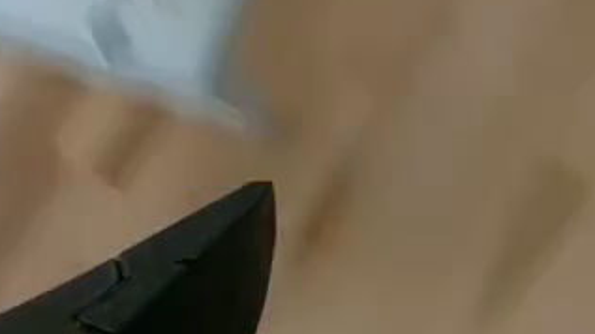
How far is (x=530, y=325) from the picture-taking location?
1.021 ft

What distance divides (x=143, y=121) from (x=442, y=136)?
0.522ft

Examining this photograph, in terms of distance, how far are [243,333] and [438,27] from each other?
0.259 m

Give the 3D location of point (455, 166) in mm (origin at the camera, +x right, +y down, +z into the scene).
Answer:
(85, 0, 318)

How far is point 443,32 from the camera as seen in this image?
31.9cm

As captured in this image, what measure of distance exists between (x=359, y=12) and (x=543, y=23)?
10.2 centimetres

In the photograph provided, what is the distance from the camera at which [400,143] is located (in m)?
0.322

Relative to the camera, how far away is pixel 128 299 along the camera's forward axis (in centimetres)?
7.0

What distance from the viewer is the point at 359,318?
1.059 ft

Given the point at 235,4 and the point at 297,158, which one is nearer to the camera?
the point at 235,4

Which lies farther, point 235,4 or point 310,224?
point 310,224

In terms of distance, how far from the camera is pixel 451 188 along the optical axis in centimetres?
31.8

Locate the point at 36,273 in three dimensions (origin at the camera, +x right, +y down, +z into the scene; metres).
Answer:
(-0.131, 0.053, 0.344)

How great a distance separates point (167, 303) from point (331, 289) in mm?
259

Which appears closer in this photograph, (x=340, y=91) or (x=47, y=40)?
(x=47, y=40)

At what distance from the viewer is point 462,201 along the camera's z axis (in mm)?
317

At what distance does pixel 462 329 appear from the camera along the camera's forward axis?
0.316m

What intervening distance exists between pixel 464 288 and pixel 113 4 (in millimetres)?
225

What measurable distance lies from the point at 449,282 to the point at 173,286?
0.872 ft

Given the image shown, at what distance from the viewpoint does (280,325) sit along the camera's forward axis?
32.8 centimetres

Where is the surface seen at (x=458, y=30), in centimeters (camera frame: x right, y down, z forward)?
(8.8, -7.4, 31.8)
